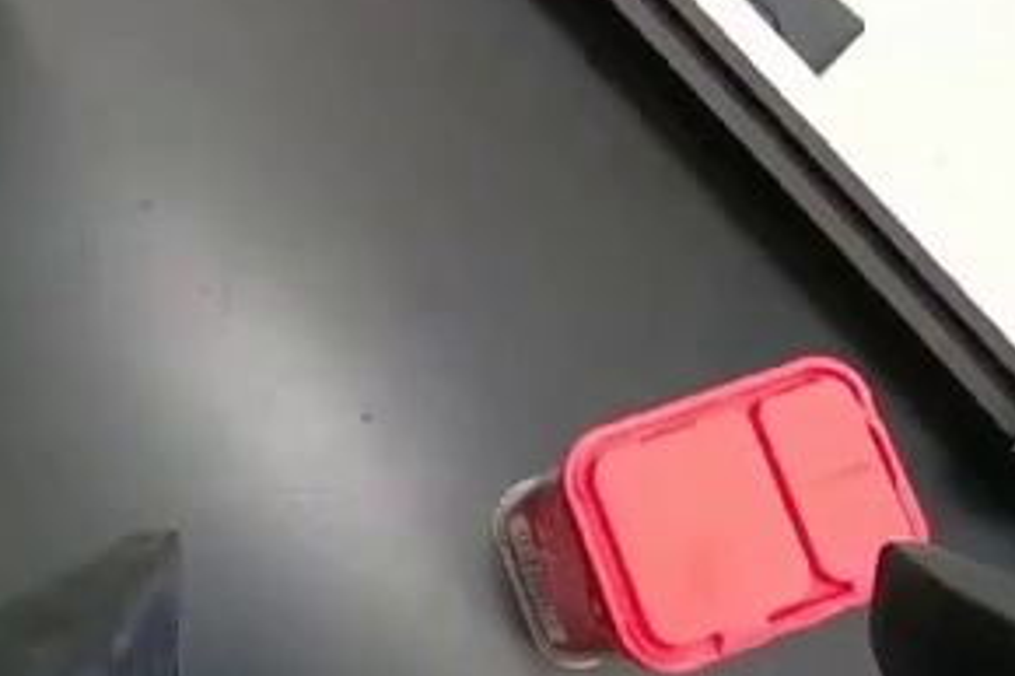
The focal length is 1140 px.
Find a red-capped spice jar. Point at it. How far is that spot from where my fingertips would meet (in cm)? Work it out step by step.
Where the fingertips would meet: at (541, 581), depth ≈ 10.9 cm
Red-capped spice jar: at (698, 527), depth ≈ 21.1 cm
Forward = object depth - fingertip depth = 21.1 - 10.9 = 10.2 cm
Right of the fingertips ≈ 3.9 cm
Down from the fingertips ≈ 0.7 cm
Distance = sqrt(forward^2 + right^2 + down^2) = sqrt(10.2^2 + 3.9^2 + 0.7^2) = 10.9 cm
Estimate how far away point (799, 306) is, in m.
0.32
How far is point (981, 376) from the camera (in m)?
0.31
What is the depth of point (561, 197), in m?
0.32
